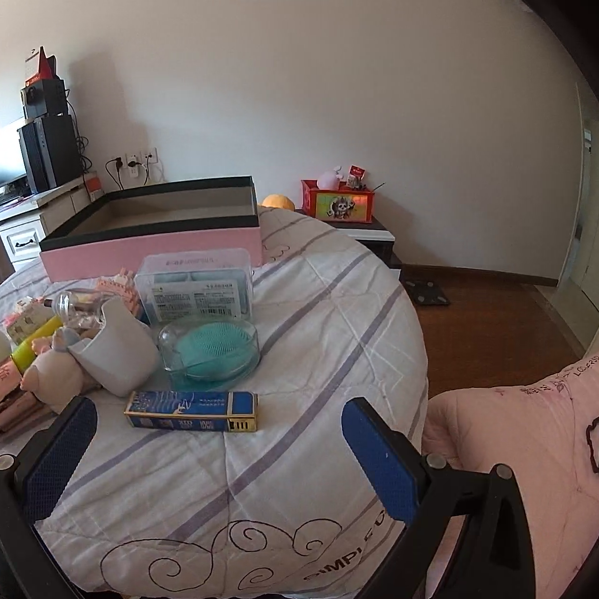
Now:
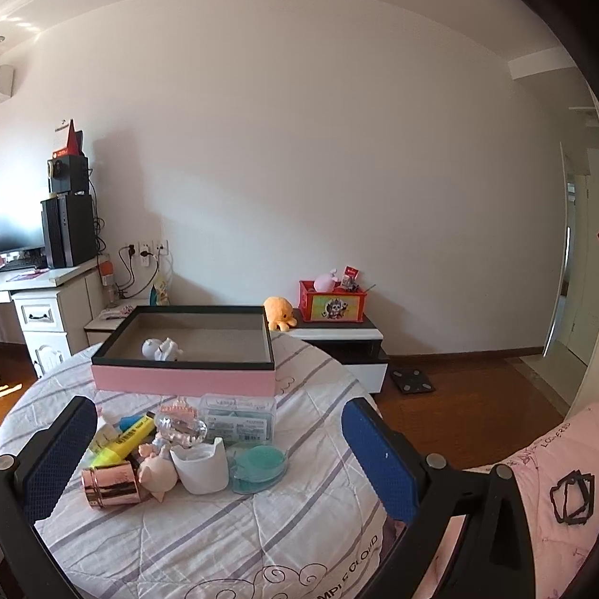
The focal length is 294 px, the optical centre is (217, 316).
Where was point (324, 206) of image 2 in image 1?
[323, 104]
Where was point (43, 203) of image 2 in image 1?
[19, 131]
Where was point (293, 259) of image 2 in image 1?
[293, 157]
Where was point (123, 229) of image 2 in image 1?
[108, 144]
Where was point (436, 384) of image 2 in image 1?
[451, 299]
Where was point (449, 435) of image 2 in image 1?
[467, 354]
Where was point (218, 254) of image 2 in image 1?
[211, 157]
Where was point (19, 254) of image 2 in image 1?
[4, 189]
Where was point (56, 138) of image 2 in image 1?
[27, 68]
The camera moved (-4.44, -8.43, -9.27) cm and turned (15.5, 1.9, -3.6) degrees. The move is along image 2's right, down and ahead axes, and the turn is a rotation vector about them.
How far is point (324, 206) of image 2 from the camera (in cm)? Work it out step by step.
Match in image 1: (323, 104)
Lens distortion: too large to triangulate
Depth ≈ 143.0 cm
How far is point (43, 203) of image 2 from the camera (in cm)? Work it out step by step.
Match in image 1: (19, 131)
Lens distortion: too large to triangulate
Depth ≈ 119.6 cm
